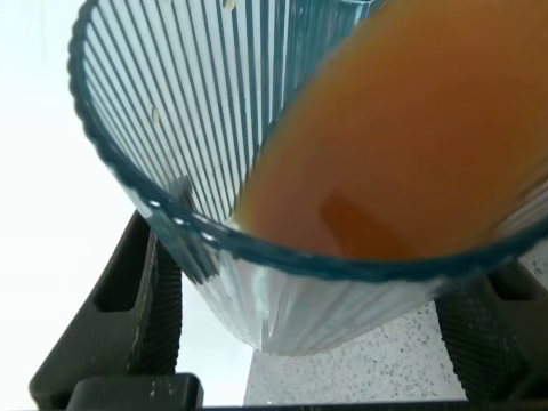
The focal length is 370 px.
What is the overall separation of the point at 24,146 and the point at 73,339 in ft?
1.035

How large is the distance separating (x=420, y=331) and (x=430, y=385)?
0.113 ft

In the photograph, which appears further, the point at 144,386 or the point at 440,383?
the point at 440,383

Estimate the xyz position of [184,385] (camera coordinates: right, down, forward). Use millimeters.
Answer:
(-15, 30, 61)

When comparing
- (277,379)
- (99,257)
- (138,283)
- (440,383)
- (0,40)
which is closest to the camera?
(138,283)

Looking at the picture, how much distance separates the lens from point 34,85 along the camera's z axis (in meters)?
0.307

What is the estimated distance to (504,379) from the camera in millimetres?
74

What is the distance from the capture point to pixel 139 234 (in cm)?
9.4

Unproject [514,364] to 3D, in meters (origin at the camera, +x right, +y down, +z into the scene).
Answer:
(0.046, 0.031, 0.070)

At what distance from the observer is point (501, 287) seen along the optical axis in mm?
84

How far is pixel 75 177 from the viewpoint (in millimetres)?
339

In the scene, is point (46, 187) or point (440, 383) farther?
point (46, 187)

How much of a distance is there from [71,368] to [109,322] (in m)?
0.010

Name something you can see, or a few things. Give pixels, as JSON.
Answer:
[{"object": "cup", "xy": [193, 103]}]

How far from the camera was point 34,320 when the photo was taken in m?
0.362

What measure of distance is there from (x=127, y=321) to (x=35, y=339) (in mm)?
378

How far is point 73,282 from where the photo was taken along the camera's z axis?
366 millimetres

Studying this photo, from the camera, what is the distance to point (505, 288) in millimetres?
83
